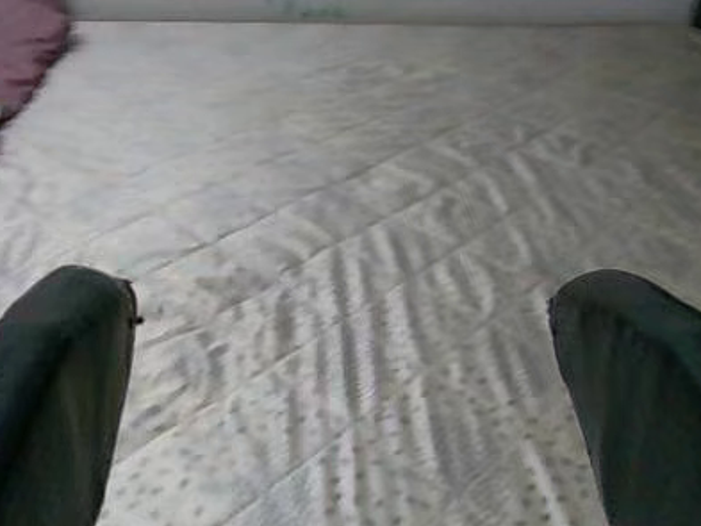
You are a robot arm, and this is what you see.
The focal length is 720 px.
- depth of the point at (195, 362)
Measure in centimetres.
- Roughly 64.4 centimetres.
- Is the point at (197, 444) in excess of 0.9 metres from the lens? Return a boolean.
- False
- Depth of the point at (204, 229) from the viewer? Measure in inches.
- Roughly 32.2 inches.
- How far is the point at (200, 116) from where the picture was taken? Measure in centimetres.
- Roughly 105.1 centimetres.
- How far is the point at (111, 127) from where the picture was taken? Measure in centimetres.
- Roughly 101.1 centimetres.
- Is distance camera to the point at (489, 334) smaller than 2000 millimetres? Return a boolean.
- True
